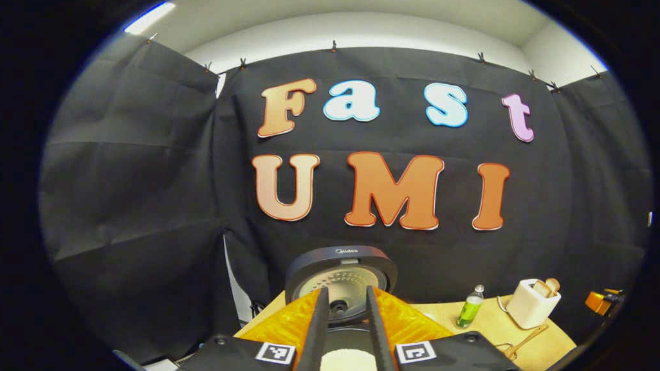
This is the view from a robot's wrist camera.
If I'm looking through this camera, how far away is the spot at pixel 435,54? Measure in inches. 28.6 in, roughly.
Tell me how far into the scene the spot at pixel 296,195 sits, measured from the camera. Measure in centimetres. It's 84.1 cm away.
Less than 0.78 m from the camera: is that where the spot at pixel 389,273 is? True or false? true
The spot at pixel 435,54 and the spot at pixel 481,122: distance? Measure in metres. About 0.466 m, straight-line.
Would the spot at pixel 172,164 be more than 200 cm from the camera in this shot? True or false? false
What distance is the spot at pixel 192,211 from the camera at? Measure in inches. 31.5 in from the camera.
